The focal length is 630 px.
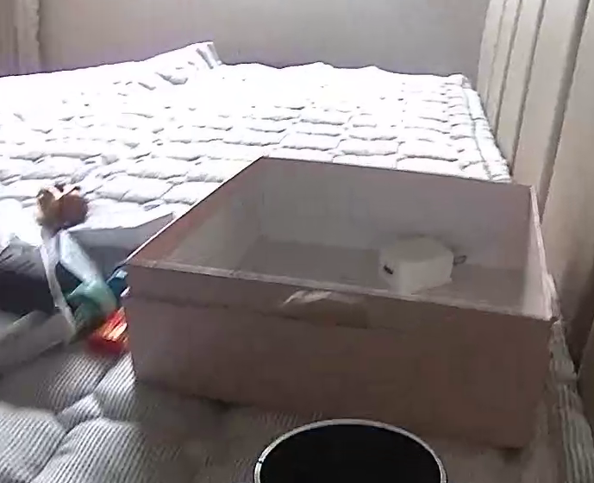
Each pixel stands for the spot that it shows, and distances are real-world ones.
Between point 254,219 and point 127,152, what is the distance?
382 millimetres

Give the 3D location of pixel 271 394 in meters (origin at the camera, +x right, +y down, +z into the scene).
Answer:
(-0.013, 0.074, 0.309)

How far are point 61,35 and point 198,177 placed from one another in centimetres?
210.6

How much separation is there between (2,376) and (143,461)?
12.1 centimetres

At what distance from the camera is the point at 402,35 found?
2.22 metres

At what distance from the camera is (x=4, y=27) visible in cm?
231.0

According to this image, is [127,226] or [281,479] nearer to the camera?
[281,479]

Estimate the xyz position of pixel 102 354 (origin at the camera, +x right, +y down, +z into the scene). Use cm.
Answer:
(-11.4, 6.2, 35.9)

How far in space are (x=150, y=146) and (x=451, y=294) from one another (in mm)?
498

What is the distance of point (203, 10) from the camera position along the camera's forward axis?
91.00 inches

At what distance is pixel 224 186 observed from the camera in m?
0.42

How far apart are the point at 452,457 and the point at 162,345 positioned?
152 millimetres

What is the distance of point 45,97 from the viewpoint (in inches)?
47.68

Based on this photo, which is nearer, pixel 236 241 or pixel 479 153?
pixel 236 241

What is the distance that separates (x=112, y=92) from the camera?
112.6 cm

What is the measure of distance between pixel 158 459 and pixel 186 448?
0.051 ft

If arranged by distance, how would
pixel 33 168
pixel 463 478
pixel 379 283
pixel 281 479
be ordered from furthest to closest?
1. pixel 33 168
2. pixel 379 283
3. pixel 463 478
4. pixel 281 479

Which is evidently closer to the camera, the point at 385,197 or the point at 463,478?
the point at 463,478

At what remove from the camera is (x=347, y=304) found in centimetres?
27.8

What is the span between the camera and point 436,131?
87.9 centimetres

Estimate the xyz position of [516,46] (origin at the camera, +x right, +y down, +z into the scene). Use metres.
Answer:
(0.281, -0.265, 0.788)

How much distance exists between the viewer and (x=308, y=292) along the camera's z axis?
0.924 feet

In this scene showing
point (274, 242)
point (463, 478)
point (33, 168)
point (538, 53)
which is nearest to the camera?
point (463, 478)
